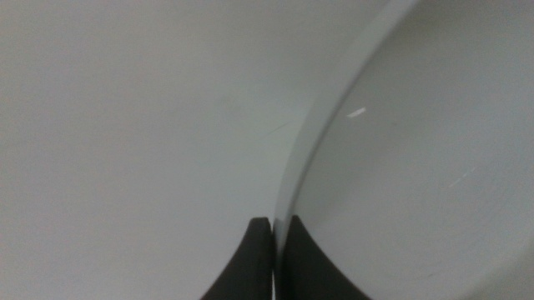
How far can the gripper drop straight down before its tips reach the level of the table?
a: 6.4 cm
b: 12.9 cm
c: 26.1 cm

b

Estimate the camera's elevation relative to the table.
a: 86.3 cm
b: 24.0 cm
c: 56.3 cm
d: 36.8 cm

b

